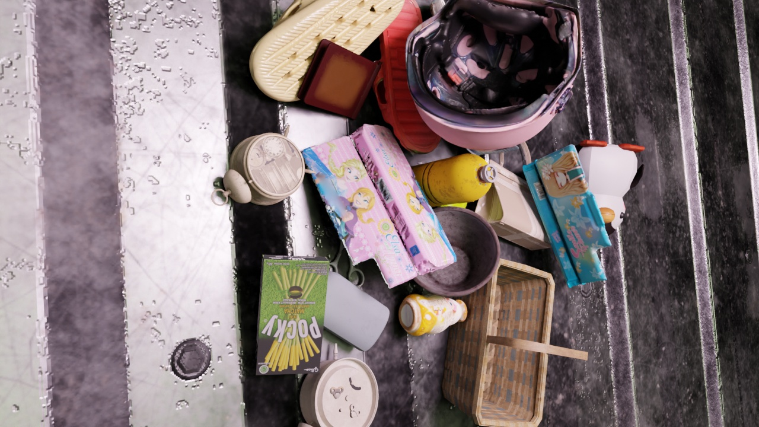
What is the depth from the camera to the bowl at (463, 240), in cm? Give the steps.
Opposite edges: (472, 211), (447, 297)
True size parallel to the image plane ≈ 13.8 cm
Apparent size = sqrt((472 - 447)^2 + (297 - 211)^2) = 90 px
Focal length ≈ 540 px
Depth = focal length * true size / apparent size = 540 * 13.8 / 90 = 82.8 cm
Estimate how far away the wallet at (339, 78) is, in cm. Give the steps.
Opposite edges: (349, 50), (324, 110)
True size parallel to the image plane ≈ 9.0 cm
Apparent size = sqrt((349 - 324)^2 + (110 - 50)^2) = 65 px
Depth = focal length * true size / apparent size = 540 * 9.0 / 65 = 74.8 cm
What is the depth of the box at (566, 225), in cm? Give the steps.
Opposite edges: (547, 155), (596, 282)
True size parallel to the image plane ≈ 23.1 cm
Apparent size = sqrt((596 - 547)^2 + (282 - 155)^2) = 136 px
Depth = focal length * true size / apparent size = 540 * 23.1 / 136 = 91.7 cm
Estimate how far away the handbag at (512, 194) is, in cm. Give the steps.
Opposite edges: (494, 154), (531, 250)
True size parallel to the image plane ≈ 18.2 cm
Apparent size = sqrt((531 - 494)^2 + (250 - 154)^2) = 103 px
Depth = focal length * true size / apparent size = 540 * 18.2 / 103 = 95.4 cm
